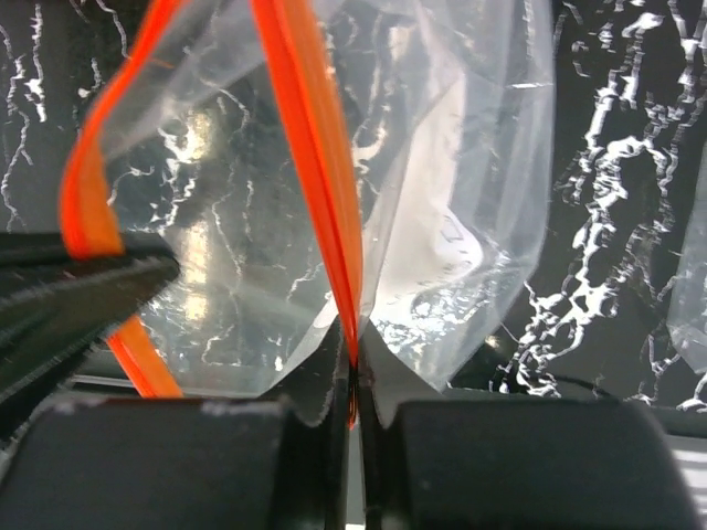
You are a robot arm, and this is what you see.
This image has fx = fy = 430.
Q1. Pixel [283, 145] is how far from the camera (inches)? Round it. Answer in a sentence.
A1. Seen from the camera, pixel [283, 145] lies at a depth of 12 in.

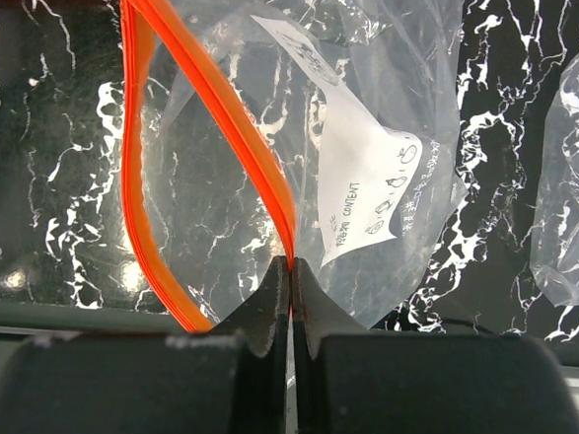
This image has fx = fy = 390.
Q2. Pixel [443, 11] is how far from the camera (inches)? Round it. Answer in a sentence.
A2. Seen from the camera, pixel [443, 11] lies at a depth of 12 in.

